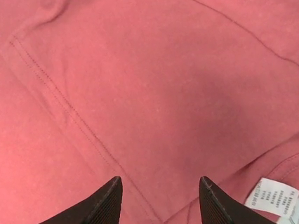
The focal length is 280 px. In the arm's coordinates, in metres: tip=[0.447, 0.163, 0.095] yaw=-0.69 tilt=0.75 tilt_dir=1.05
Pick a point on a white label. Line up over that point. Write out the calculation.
White label: pixel (273, 199)
Spot straight below the gripper: (176, 158)
Offset right in the picture ≈ 0.076 m
Offset up in the picture ≈ -0.031 m
Picture right, in the arm's axes = (cos(yaw), sin(yaw)) = (cos(-0.69), sin(-0.69)) = (0.771, -0.637)
Picture up, in the arm's axes = (-sin(yaw), cos(yaw)) = (0.637, 0.771)
Move = offset right · picture right + offset up · picture up = 0.076 · (0.771, -0.637) + (-0.031) · (0.637, 0.771) = (0.039, -0.072) m
Target = tip + move = (0.447, 0.163) + (0.039, -0.072) = (0.486, 0.091) m
Length of the move = √(0.039² + (-0.072)²) = 0.082 m
Lined up before the move (within 0.02 m)? 0.082 ≥ 0.02, so no
